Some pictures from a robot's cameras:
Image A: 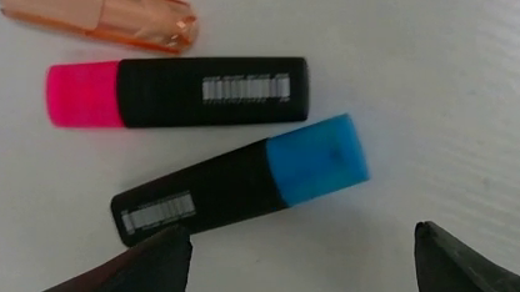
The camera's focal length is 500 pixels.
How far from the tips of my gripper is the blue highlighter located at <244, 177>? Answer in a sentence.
The straight-line distance between the gripper tips and the blue highlighter located at <244, 177> is 4.4 centimetres.
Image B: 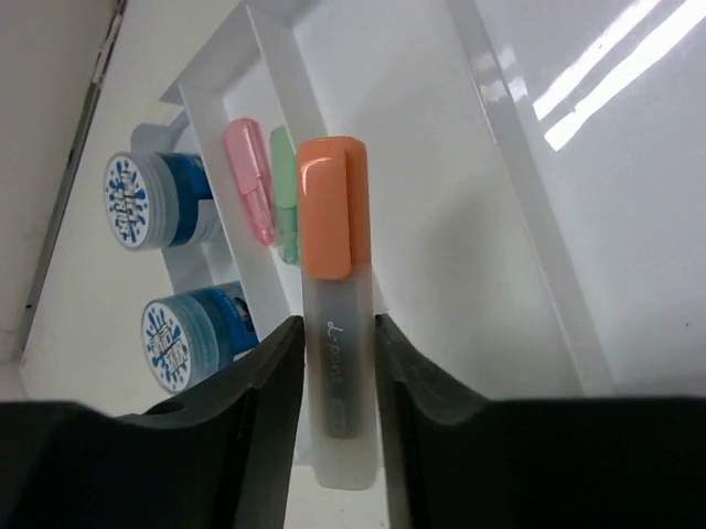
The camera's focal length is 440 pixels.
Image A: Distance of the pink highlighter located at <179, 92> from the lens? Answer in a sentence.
The pink highlighter located at <179, 92> lies at roughly 18.8 centimetres from the camera.
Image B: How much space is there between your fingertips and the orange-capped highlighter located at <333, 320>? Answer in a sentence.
Distance from the claw tips to the orange-capped highlighter located at <333, 320> is estimated at 1.9 centimetres.
